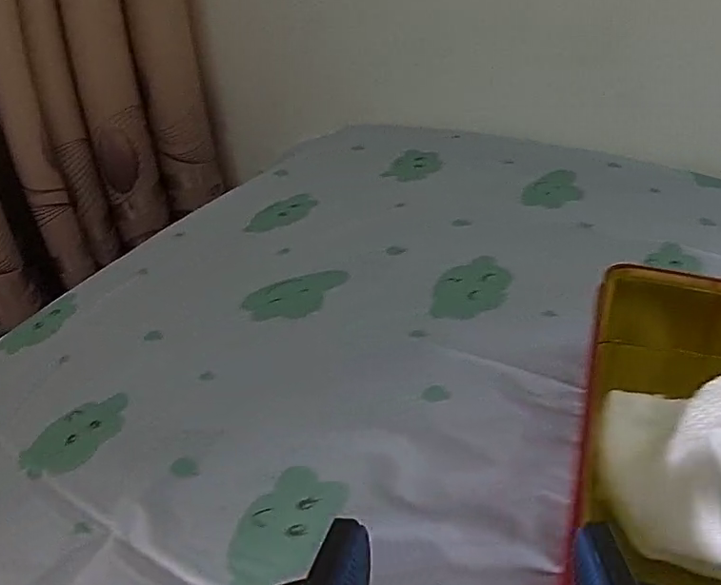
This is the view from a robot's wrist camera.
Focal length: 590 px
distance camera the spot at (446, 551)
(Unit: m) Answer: 0.194
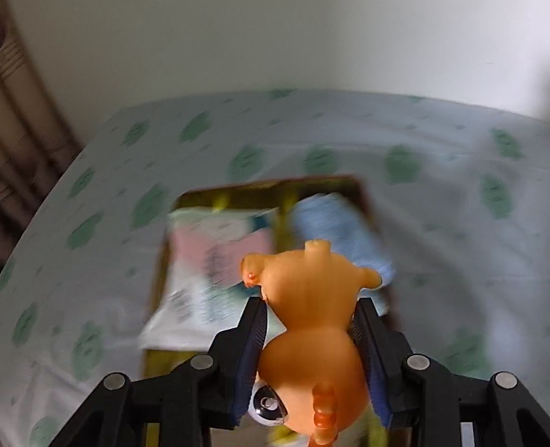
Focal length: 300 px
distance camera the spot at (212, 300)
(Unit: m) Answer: 0.175
